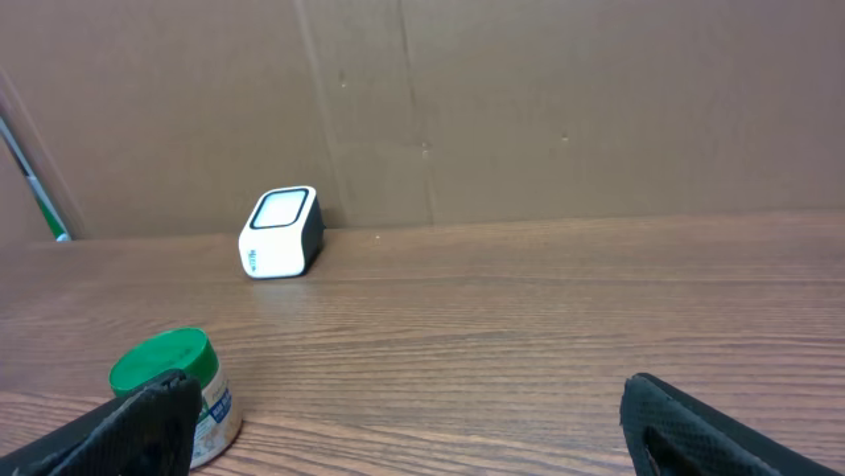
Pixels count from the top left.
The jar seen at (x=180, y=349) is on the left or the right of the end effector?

Aligning the TCP with the jar seen at (x=180, y=349) requires a shift to the left.

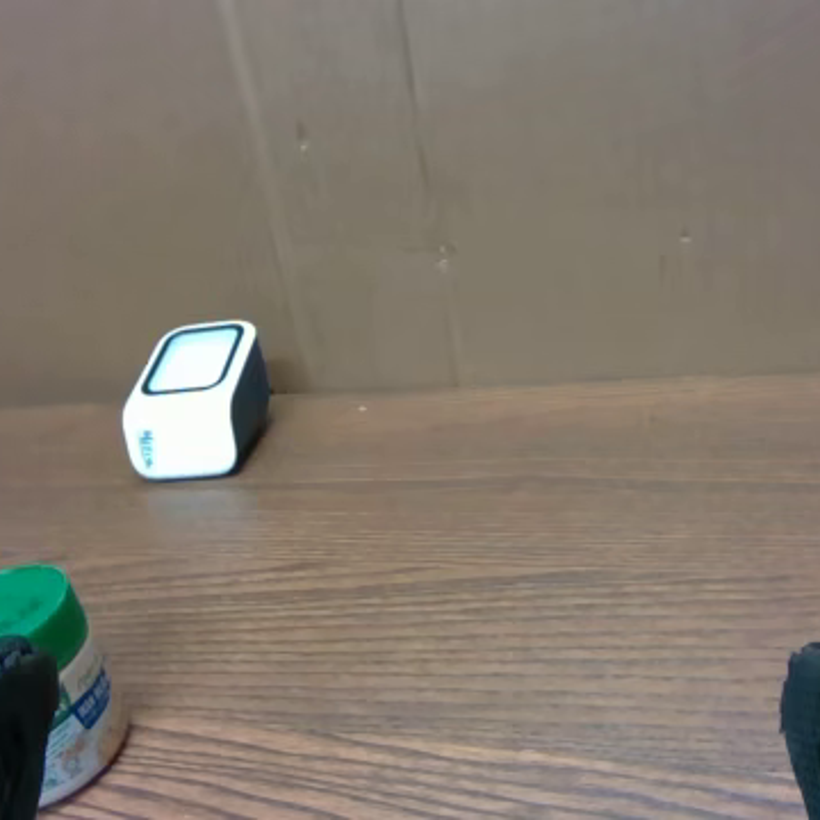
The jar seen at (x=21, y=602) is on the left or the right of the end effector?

Aligning the TCP with the jar seen at (x=21, y=602) requires a shift to the left.

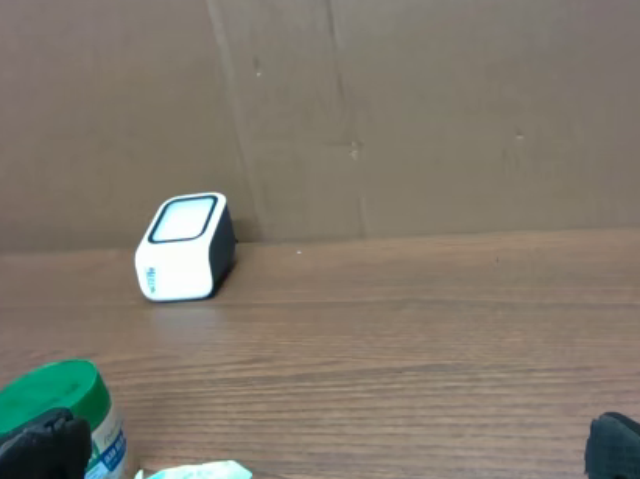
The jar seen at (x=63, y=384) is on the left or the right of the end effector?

Aligning the TCP with the jar seen at (x=63, y=384) requires a shift to the left.

